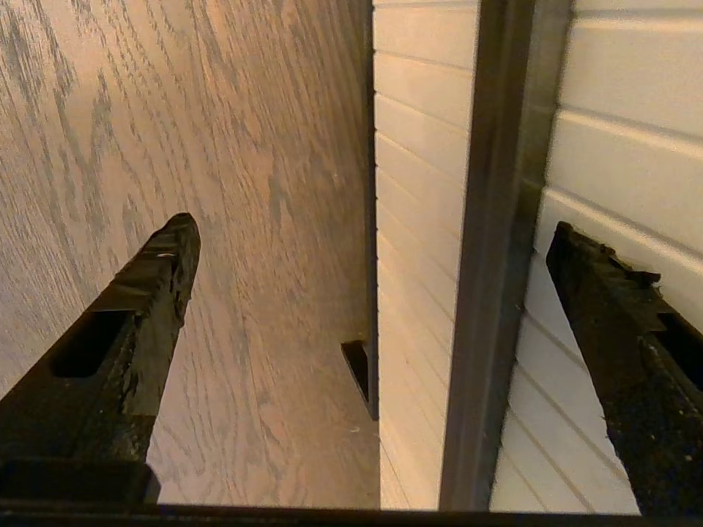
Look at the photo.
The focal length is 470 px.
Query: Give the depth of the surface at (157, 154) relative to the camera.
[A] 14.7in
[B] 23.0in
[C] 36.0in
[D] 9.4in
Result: A
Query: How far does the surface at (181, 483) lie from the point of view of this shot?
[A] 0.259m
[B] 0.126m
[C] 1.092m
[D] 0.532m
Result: D
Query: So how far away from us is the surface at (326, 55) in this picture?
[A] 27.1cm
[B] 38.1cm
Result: B
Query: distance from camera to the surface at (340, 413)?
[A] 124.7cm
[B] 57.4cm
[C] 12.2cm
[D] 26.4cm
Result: B
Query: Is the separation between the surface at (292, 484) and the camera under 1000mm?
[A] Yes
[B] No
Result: A
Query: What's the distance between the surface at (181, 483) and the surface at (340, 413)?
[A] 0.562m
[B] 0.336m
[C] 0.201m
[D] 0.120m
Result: C
